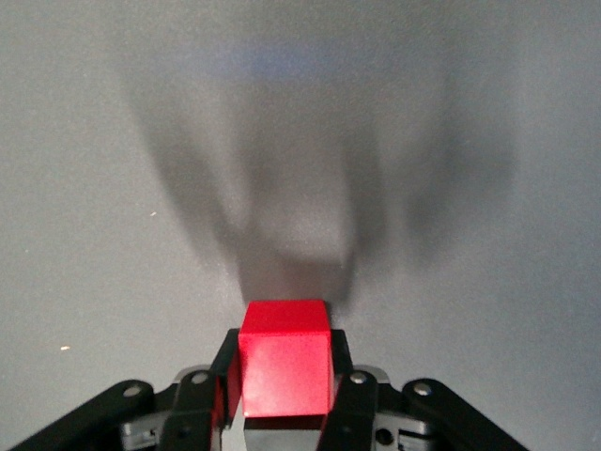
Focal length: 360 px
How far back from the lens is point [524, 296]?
Measured from the camera, point [524, 296] is 16.3 centimetres away.
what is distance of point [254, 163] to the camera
The estimated depth of point [254, 163] from the camera is 14.1 centimetres.
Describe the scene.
A black gripper with metal screws reaches in from the bottom of the view, with a red block between its fingers. Behind it is a plain grey surface with soft, overlapping shadows and a few tiny pale specks.
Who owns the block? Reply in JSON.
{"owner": null, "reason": "The photo can't show who owns the block."}
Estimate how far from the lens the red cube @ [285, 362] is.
The depth at the red cube @ [285, 362] is 14.0 centimetres.
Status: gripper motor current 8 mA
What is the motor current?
The gripper motor current is 8 mA.
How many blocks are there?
There is one block.
